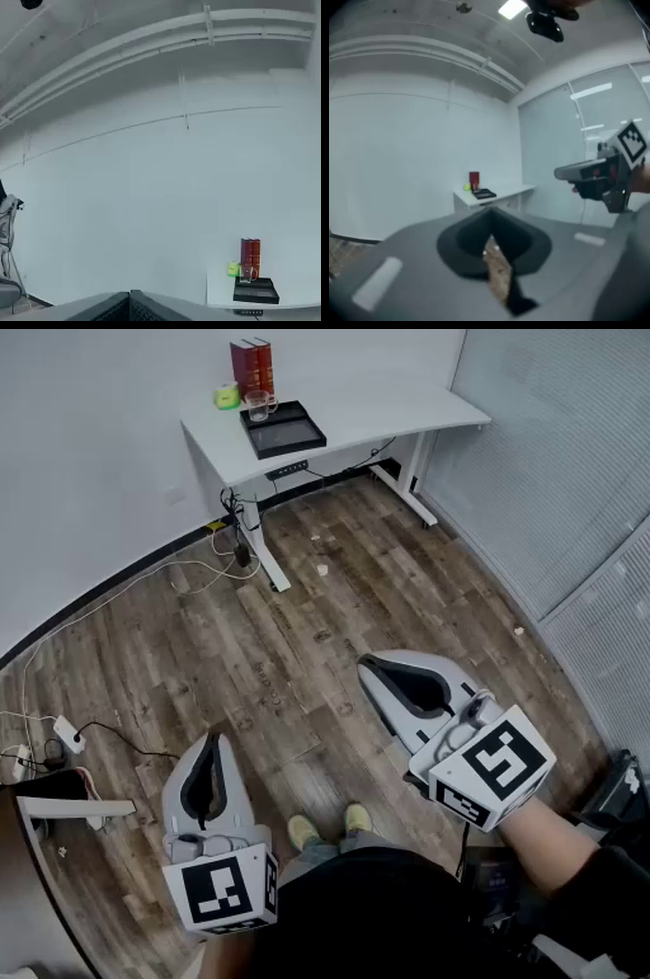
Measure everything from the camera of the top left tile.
**Question:** Estimate how far from the lens the surface at 252,106 is. Report lengths in m.
**Answer:** Approx. 1.52 m

**Question:** Does the tray seen at 256,291 sit beyond the 0.4 m mark from the camera?
**Answer:** Yes

**Question:** Please determine how far apart the surface at 162,319 and the tray seen at 256,291 are. Report lengths in m.
**Answer:** Approx. 0.97 m

**Question:** The surface at 162,319 — depth, in m?
**Answer:** Approx. 0.06 m

**Question:** Estimate depth: the surface at 179,62. Report lengths in m.
**Answer:** Approx. 1.92 m

**Question:** Camera-to-surface at 271,233 range, in m?
**Answer:** Approx. 1.12 m

